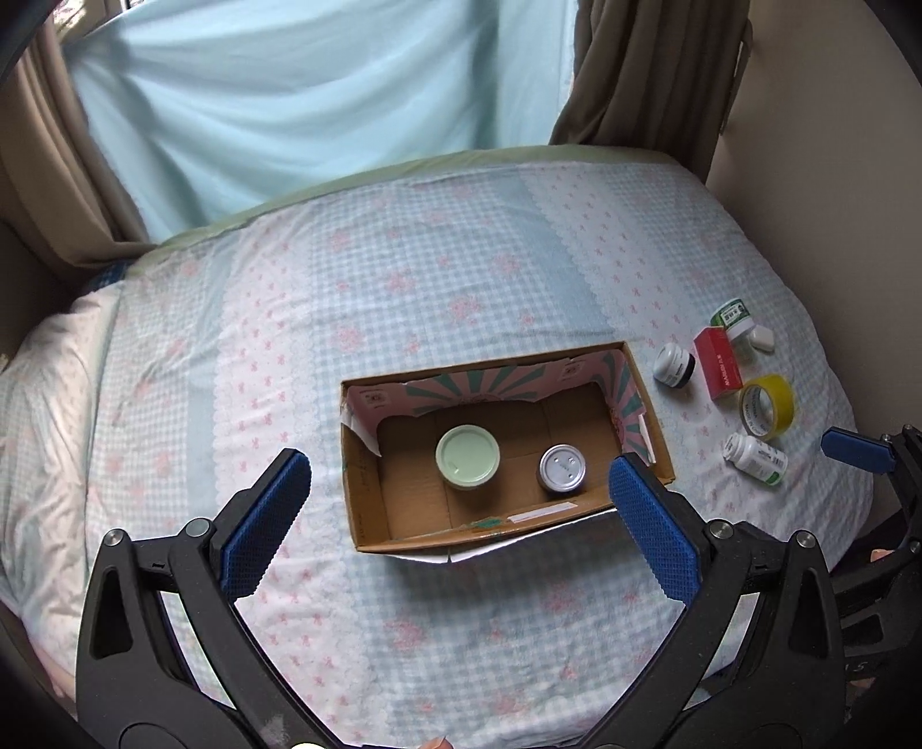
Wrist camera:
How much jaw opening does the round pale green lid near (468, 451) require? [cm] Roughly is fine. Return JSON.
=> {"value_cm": 7}
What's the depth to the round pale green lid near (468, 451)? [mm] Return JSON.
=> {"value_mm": 372}
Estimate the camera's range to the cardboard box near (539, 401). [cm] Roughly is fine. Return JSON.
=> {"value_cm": 43}
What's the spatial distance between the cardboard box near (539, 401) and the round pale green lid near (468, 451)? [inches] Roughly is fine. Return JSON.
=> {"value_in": 5}
